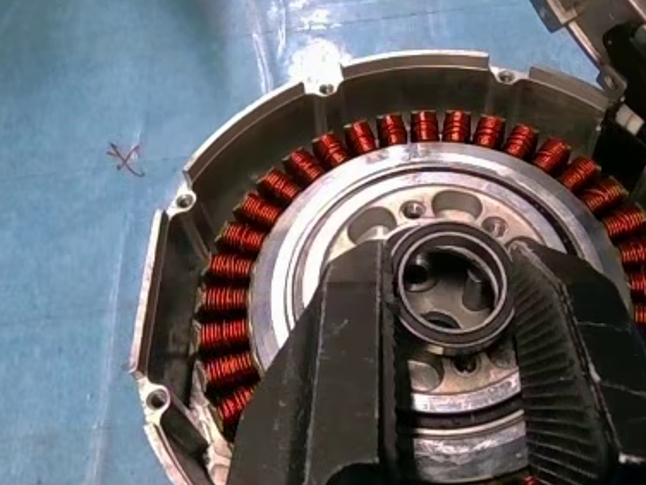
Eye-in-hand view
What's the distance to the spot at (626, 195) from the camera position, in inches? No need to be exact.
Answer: 5 in
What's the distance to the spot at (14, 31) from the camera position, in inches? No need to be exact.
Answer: 8 in
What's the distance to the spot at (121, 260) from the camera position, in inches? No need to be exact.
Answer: 6 in
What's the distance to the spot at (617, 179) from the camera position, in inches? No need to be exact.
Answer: 5 in
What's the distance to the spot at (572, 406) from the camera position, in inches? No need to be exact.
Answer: 3 in
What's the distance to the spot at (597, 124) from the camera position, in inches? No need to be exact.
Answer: 5 in
